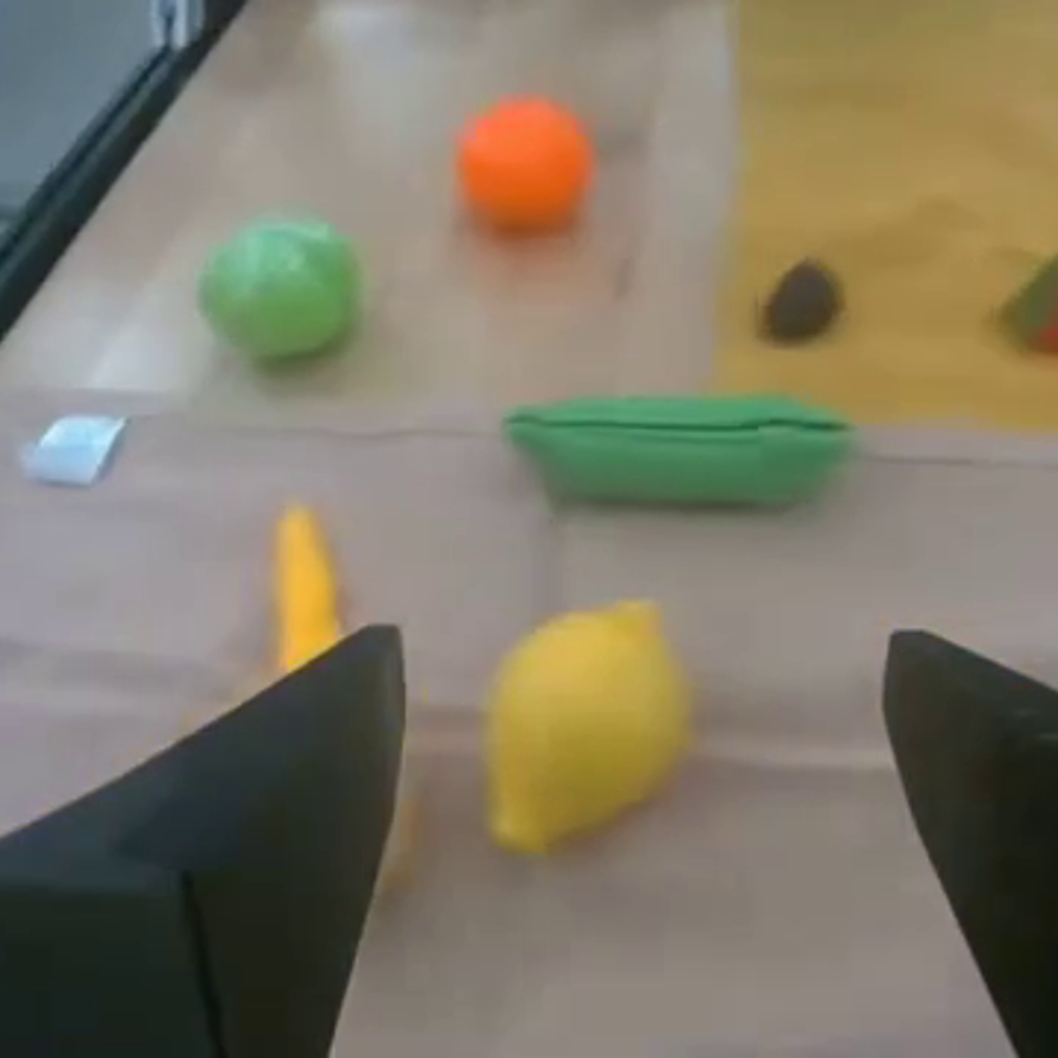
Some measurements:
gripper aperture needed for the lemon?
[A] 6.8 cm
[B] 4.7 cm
B

